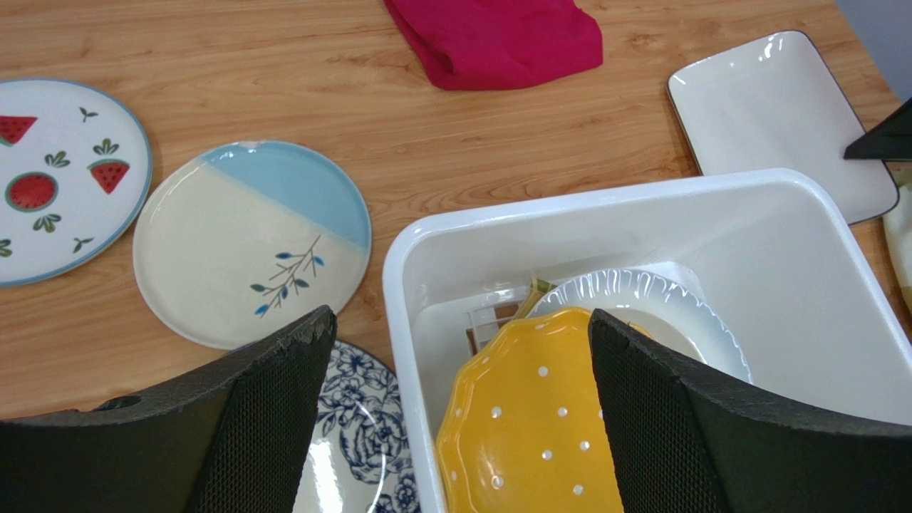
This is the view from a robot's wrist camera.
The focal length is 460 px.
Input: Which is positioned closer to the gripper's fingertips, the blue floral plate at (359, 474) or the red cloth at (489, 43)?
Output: blue floral plate
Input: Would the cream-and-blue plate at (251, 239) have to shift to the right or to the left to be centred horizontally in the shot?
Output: right
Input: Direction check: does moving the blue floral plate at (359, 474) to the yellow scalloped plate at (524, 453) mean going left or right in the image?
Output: right
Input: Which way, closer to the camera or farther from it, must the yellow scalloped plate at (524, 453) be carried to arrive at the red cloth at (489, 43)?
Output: farther
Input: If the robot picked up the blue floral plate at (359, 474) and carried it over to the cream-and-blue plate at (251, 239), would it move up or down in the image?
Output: up
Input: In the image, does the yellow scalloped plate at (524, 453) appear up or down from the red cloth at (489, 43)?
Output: down
